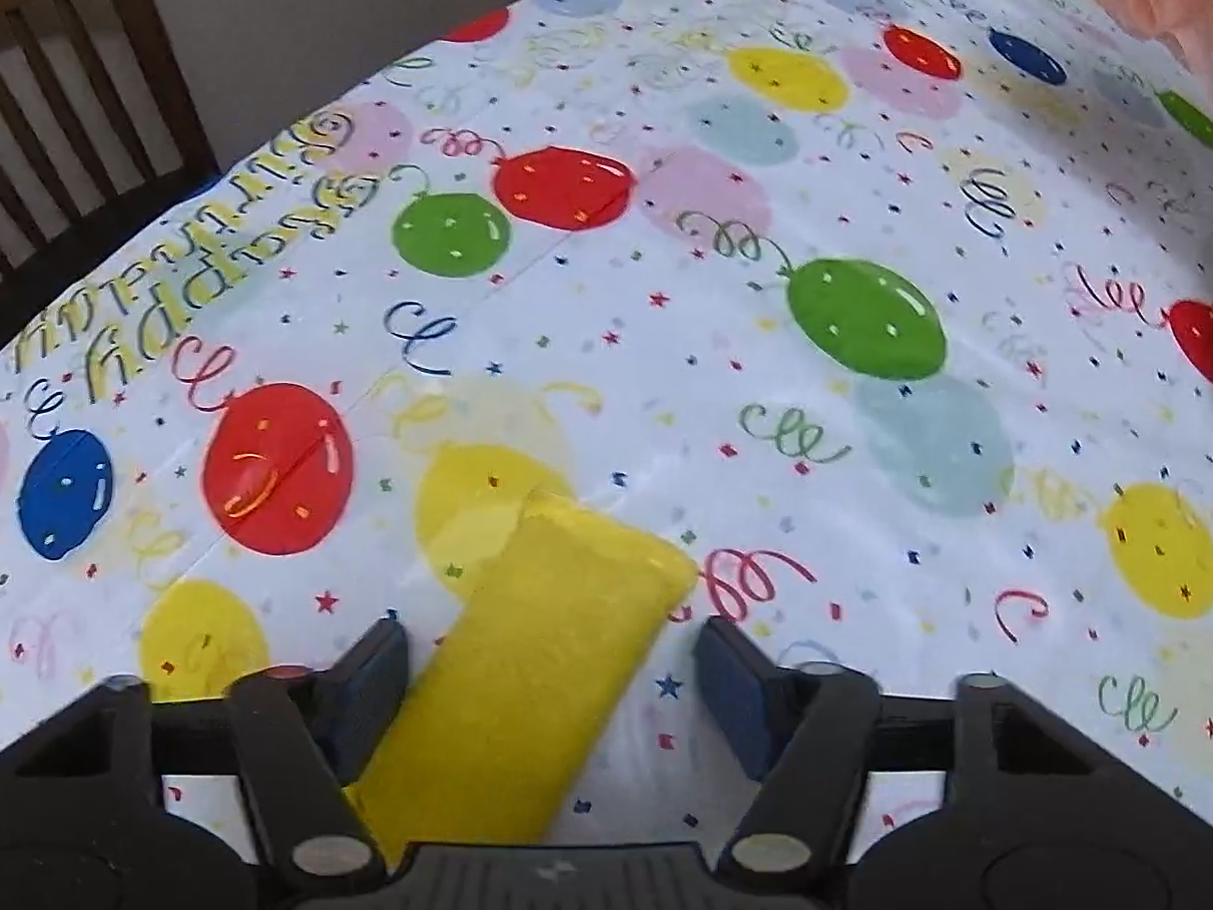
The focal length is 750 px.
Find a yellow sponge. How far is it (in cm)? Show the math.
Pixel: (485, 749)
Opposite edges: (438, 648), (593, 742)
Span in pixels = sqrt((593 - 438)^2 + (742 - 648)^2) = 181 px
Physical span ≈ 3.7 cm
Distance = focal length * physical span / span in pixels = 750 * 3.7 / 181 = 15.3 cm
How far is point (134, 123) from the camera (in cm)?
68.9
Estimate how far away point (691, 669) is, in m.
0.160
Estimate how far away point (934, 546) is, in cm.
17.1
